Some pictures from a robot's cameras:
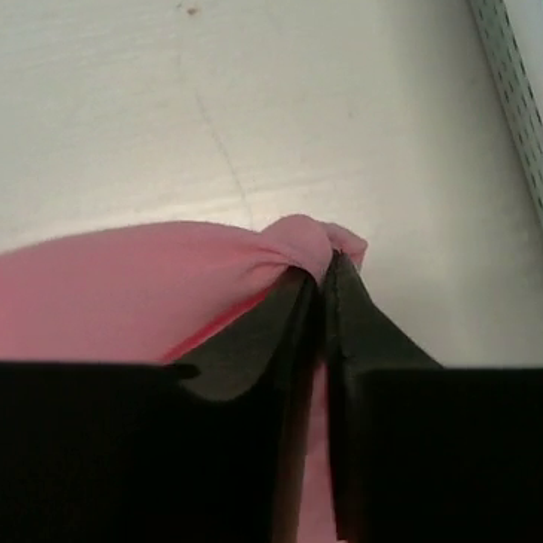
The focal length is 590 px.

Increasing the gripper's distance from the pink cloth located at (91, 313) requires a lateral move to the right.
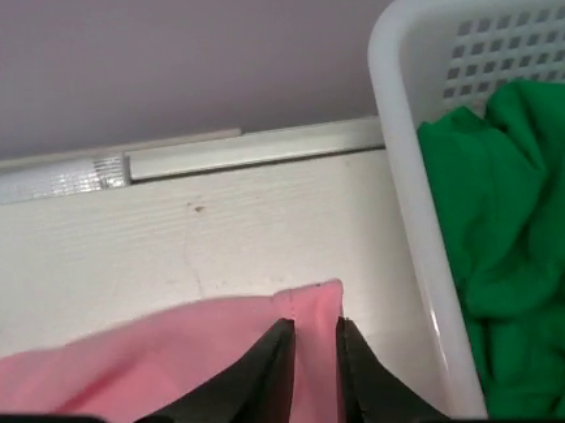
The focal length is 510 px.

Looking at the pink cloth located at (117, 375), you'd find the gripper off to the right in this shot.
